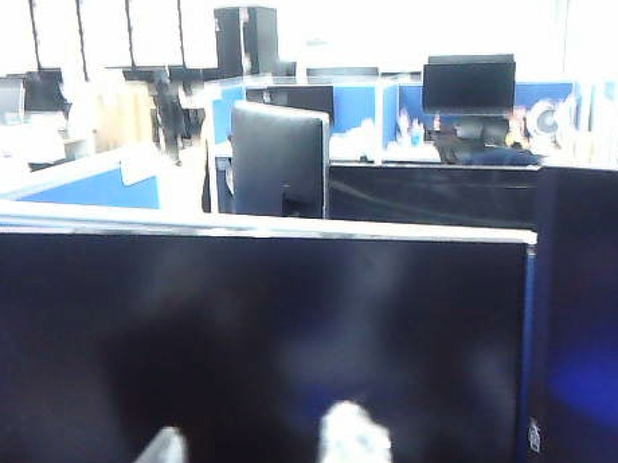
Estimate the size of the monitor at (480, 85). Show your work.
True span ~ 51.4 cm
Edge pixels: (423, 85), (513, 85)
Span in the image = 513 - 423 = 90 px
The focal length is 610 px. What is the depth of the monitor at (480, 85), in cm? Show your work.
Depth = focal length * true span / span in the image = 610 * 51.4 / 90 = 348.4 cm
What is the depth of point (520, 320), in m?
0.617
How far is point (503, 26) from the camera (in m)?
4.513
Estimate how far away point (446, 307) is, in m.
0.627
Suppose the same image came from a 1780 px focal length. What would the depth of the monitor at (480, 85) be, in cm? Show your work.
Depth = focal length * true span / span in the image = 1780 * 51.4 / 90 = 1016.6 cm
